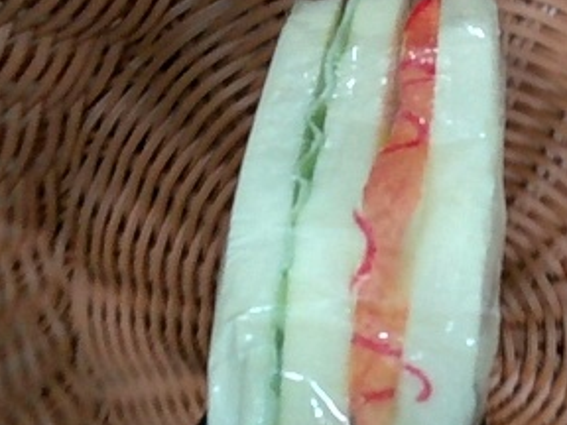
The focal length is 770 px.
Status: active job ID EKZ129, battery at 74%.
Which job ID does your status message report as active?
EKZ129
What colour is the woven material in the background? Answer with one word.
Brown
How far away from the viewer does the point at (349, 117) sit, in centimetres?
around 13.7 centimetres
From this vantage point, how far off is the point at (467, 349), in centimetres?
around 12.2 centimetres
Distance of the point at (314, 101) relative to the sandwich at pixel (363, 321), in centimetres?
around 4.3 centimetres
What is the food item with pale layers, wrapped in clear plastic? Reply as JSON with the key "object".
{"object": "sandwich"}
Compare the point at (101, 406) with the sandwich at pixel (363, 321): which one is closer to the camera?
the sandwich at pixel (363, 321)
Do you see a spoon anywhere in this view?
No, there's no spoon.
